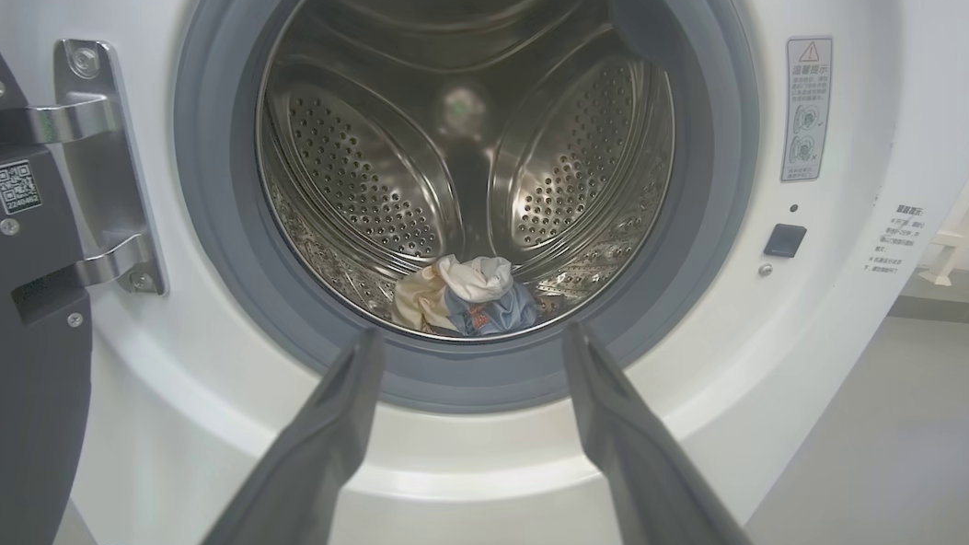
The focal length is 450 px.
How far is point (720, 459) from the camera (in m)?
0.37
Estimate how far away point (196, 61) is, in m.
0.21
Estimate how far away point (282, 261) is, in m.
0.32
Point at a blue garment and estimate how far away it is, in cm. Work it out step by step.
Location: (500, 316)
Edges: (450, 313), (536, 306)
Apparent size = √((536 − 450)² + (313 − 306)²) = 86 px
True size ≈ 8.4 cm
Depth = focal length × true size / apparent size = 450 × 8.4 / 86 = 44.0 cm
